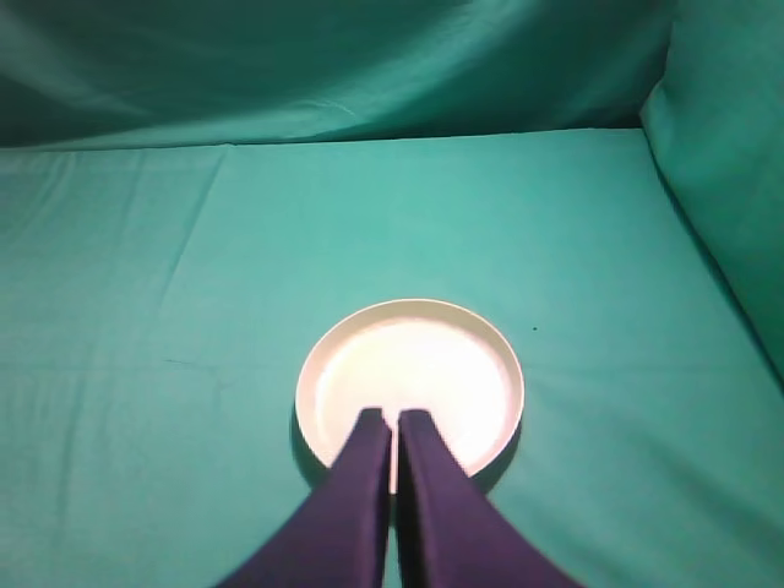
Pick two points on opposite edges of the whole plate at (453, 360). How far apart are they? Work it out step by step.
Real size ≈ 18.5 cm
Edge pixels: (295, 396), (523, 396)
Size in pixels = 523 - 295 = 228 px
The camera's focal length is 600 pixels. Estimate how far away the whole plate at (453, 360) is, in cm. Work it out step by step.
Depth = focal length · real size / size in pixels = 600 · 18.5 / 228 = 48.7 cm
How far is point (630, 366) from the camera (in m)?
0.505
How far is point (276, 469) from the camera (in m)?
0.478
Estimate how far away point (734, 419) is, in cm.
45.9
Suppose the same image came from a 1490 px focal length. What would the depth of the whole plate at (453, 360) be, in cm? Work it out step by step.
Depth = focal length · real size / size in pixels = 1490 · 18.5 / 228 = 120.9 cm
